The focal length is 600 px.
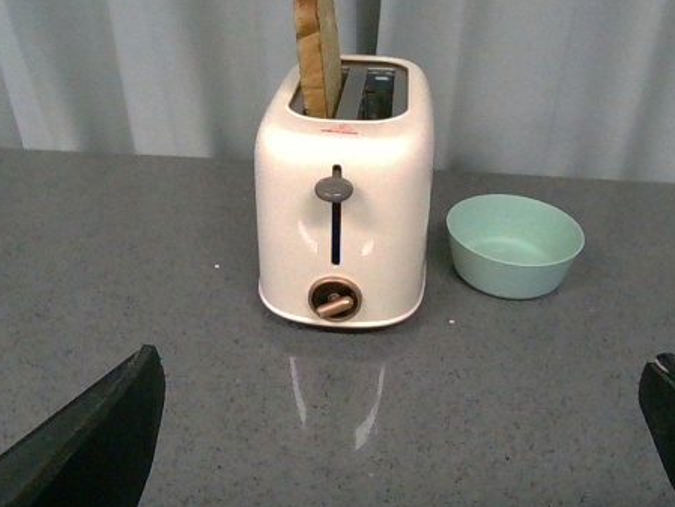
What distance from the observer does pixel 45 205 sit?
0.652m

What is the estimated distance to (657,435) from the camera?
0.096m

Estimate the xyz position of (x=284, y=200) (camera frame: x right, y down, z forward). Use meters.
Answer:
(-0.036, -0.036, 0.408)

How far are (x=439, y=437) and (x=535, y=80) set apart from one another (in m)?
0.437

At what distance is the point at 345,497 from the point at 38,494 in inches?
12.15

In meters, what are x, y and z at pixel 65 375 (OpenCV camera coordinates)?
(-0.196, 0.088, 0.433)

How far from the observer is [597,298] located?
518mm

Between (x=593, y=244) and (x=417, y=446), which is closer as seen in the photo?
(x=417, y=446)

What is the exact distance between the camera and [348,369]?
0.441m

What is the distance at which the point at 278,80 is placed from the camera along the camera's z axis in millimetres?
668

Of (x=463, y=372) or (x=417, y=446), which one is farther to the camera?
(x=463, y=372)

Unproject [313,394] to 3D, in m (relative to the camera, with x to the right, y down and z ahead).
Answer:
(-0.017, 0.098, 0.419)

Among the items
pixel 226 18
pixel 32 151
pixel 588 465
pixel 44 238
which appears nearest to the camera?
pixel 588 465

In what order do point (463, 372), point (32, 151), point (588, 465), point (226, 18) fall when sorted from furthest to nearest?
point (32, 151) > point (226, 18) > point (463, 372) > point (588, 465)

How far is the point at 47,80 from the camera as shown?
70.7cm

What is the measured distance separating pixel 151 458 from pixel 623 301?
0.503 meters

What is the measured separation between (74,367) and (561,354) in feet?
1.193

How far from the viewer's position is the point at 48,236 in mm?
596

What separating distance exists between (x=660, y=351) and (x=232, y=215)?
0.418 metres

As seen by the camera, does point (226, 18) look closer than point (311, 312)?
No

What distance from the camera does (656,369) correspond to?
0.097m

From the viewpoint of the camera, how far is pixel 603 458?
0.375 metres

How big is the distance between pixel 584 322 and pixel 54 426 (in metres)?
0.476
